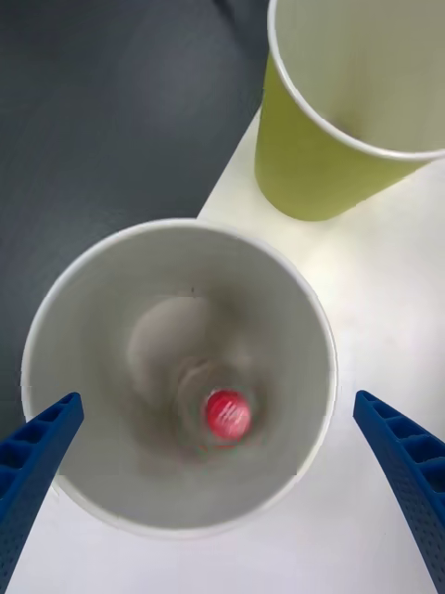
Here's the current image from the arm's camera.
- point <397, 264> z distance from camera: 50 cm
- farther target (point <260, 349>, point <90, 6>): point <90, 6>
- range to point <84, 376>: 32 cm
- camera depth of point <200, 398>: 45 cm
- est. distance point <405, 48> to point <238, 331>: 35 cm
